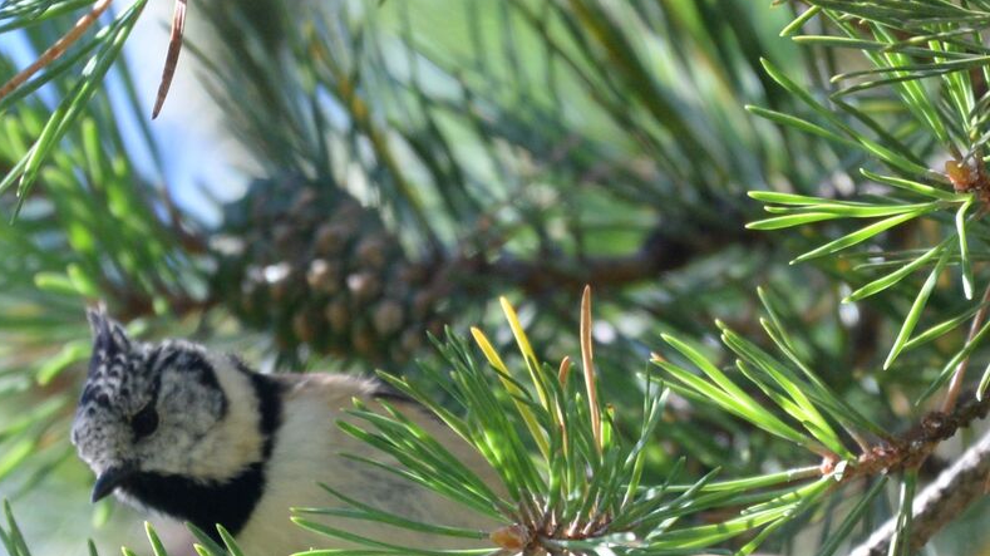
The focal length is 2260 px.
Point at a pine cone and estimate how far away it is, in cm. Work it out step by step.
Location: (326, 272)
Edges: (223, 226), (442, 324)
Size in the image = √((442 − 223)² + (324 − 226)²) = 240 px
Real size ≈ 3.6 cm
Depth = focal length × real size / size in the image = 2260 × 3.6 / 240 = 33.9 cm
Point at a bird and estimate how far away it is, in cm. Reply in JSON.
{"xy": [282, 462], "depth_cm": 38.0}
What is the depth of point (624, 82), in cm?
34.3
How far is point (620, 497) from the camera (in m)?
0.24
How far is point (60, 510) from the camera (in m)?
0.42
